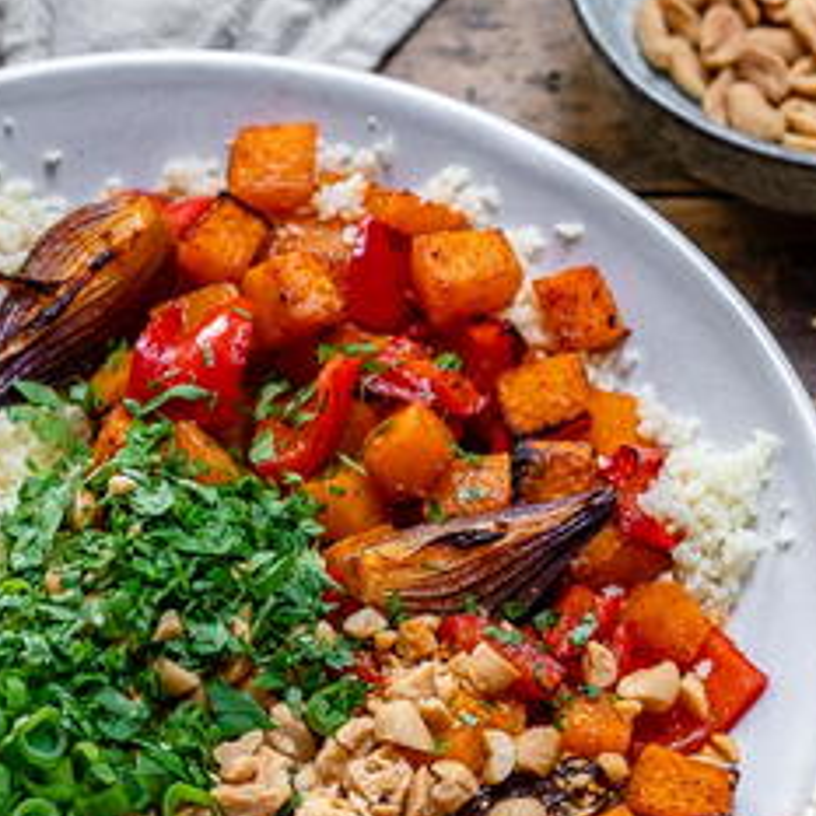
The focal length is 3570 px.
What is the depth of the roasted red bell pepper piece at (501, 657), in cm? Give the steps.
Edges: (442, 641), (562, 675)
Actual span ~ 2.5 cm
Apparent span = sqrt((562 - 442)**2 + (675 - 641)**2) = 125 px
Depth = focal length * actual span / apparent span = 3570 * 2.5 / 125 = 71.4 cm
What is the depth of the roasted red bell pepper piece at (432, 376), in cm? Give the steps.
Edges: (366, 360), (487, 399)
Actual span ~ 2.7 cm
Apparent span = sqrt((487 - 366)**2 + (399 - 360)**2) = 127 px
Depth = focal length * actual span / apparent span = 3570 * 2.7 / 127 = 75.9 cm
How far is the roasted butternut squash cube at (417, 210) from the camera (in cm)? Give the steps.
Edges: (366, 192), (469, 226)
Actual span ~ 2.3 cm
Apparent span = sqrt((469 - 366)**2 + (226 - 192)**2) = 108 px
Depth = focal length * actual span / apparent span = 3570 * 2.3 / 108 = 76.0 cm
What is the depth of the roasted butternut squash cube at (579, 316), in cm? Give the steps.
Edges: (534, 310), (619, 310)
Actual span ~ 1.8 cm
Apparent span = 619 - 534 = 85 px
Depth = focal length * actual span / apparent span = 3570 * 1.8 / 85 = 75.6 cm
